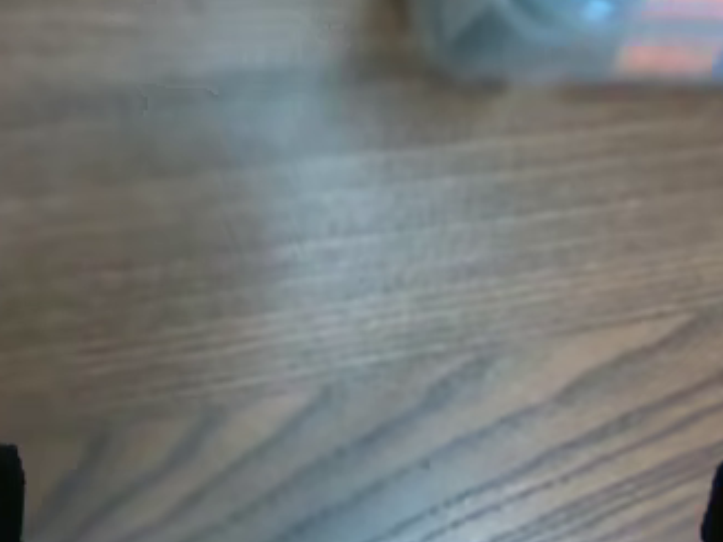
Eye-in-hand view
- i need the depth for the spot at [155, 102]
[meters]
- Close to 0.19 m.
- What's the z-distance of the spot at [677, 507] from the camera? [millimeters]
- Around 230 mm.
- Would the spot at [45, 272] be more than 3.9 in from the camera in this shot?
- Yes
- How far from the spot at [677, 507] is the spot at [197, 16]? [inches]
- It comes to 8 in.
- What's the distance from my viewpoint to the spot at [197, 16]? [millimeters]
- It's about 190 mm away.
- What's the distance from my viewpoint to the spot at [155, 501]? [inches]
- The depth is 8 in.
